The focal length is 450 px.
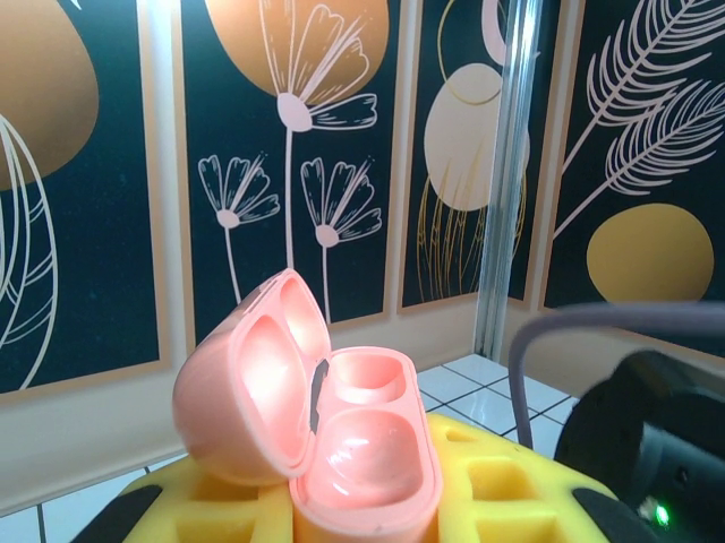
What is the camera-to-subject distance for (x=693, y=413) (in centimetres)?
14.2

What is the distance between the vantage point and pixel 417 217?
0.748 m

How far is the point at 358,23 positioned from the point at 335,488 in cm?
65.1

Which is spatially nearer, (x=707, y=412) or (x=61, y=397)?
(x=707, y=412)

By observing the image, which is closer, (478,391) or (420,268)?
(478,391)

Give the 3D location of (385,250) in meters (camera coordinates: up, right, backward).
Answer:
(0.038, 0.041, -0.719)

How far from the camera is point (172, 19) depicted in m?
0.464

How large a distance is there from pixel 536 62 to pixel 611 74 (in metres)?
0.136

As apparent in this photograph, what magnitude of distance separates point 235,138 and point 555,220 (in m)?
0.565

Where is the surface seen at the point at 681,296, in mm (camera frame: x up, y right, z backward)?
(-34, 474, -656)

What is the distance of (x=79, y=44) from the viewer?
42.1 cm

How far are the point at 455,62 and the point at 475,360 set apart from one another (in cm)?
52.5

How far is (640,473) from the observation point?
14.3 centimetres

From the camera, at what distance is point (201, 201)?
1.715ft

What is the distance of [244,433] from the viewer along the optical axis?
0.057 meters

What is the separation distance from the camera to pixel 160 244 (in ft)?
1.657

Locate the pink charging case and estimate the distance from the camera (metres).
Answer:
(365, 453), 0.073 metres

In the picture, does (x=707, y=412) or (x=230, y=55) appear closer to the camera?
(x=707, y=412)
